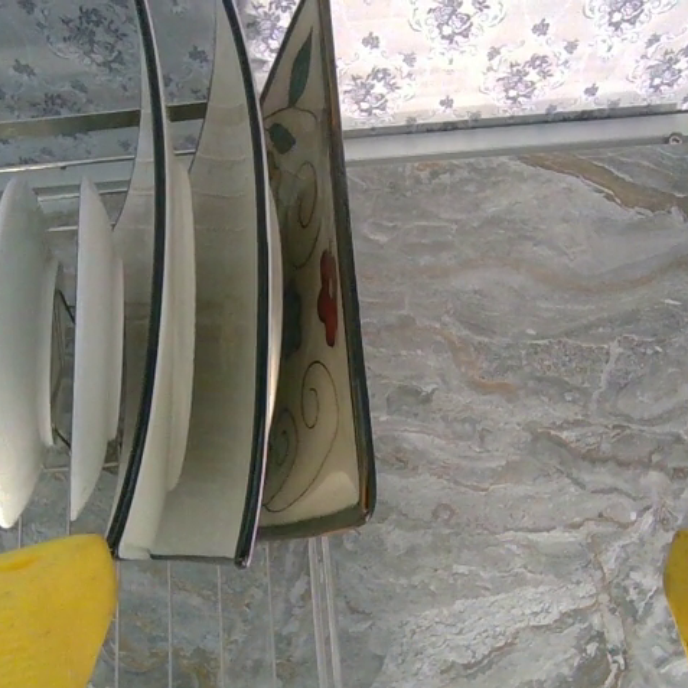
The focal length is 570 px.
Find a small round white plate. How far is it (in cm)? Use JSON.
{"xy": [23, 270], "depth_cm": 24.4}
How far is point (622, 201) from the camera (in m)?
0.433
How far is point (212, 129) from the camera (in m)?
0.222
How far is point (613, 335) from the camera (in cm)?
40.2
